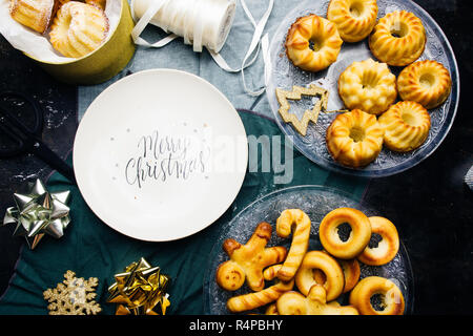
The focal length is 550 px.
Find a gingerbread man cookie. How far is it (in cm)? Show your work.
Position in the image: (248, 260)
Edges: (220, 286), (271, 232)
Size in pixels = √((271 - 220)² + (286 - 232)²) = 74 px
Real size ≈ 8.7 cm
Distance = focal length · real size / size in pixels = 550 · 8.7 / 74 = 64.7 cm
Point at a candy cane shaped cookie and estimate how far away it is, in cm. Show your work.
Position in the image: (296, 239)
Edges: (290, 278), (295, 209)
Size in pixels = √((295 - 290)² + (278 - 209)²) = 69 px
Real size ≈ 8.1 cm
Distance = focal length · real size / size in pixels = 550 · 8.1 / 69 = 64.6 cm
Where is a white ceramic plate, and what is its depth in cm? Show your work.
Position in the image: (160, 155)
Edges: (82, 193), (238, 116)
Size in pixels = √((238 - 82)² + (193 - 116)²) = 174 px
Real size ≈ 21.6 cm
Distance = focal length · real size / size in pixels = 550 · 21.6 / 174 = 68.3 cm
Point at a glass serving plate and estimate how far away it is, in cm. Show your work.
Position in the image: (315, 213)
Edges: (214, 245), (402, 245)
Size in pixels = 402 - 214 = 188 px
Real size ≈ 23.0 cm
Distance = focal length · real size / size in pixels = 550 · 23.0 / 188 = 67.3 cm
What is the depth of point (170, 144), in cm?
69.2
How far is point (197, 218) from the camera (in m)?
0.671
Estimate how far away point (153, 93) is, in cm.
68.9
